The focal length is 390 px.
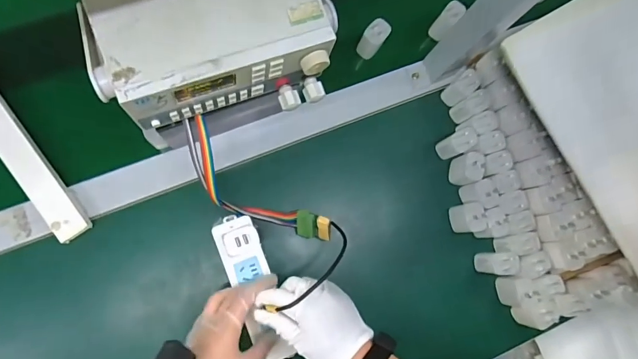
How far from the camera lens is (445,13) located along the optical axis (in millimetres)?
617

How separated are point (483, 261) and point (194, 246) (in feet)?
1.337

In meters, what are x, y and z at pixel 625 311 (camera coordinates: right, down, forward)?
(0.508, 0.220, 0.666)

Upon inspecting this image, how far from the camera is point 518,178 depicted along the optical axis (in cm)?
57.8

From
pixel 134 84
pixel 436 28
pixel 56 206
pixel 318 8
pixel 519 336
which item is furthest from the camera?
pixel 436 28

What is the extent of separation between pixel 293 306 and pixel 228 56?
0.855 ft

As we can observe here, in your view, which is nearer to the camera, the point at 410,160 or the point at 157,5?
the point at 157,5

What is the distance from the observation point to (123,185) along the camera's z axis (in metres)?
0.536

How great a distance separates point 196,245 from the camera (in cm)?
53.7

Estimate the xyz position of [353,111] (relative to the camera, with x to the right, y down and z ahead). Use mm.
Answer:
(52, -104, 610)

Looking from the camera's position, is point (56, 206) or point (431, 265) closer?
point (56, 206)

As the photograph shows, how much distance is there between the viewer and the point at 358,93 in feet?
2.041

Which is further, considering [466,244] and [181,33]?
[466,244]

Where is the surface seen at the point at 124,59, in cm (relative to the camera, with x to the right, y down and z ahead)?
(-17.6, -10.9, 35.5)

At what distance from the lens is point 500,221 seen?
546 millimetres

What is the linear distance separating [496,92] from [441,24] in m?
0.137

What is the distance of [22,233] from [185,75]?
1.111 ft

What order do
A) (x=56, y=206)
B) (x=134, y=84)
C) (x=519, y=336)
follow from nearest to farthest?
(x=134, y=84) → (x=56, y=206) → (x=519, y=336)

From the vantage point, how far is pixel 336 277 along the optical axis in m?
0.556

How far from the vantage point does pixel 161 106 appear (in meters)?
0.386

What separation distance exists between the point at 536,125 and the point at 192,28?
1.543ft

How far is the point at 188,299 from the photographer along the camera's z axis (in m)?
0.529

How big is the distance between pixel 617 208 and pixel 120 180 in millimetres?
721
